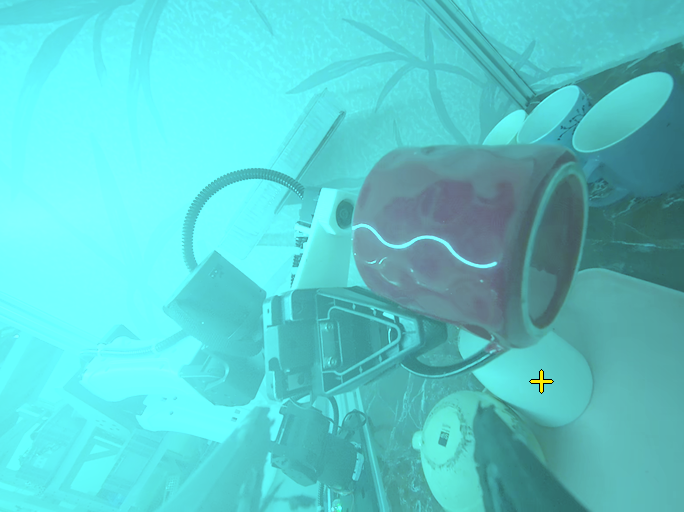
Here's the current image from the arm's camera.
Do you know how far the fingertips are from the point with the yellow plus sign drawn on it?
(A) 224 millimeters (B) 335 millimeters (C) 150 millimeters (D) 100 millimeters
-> A
